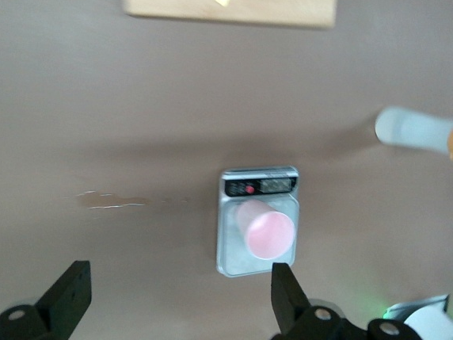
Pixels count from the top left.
lateral correction for the pink cup: right
the pink cup offset from the gripper tips along pointing direction: 11.0 in
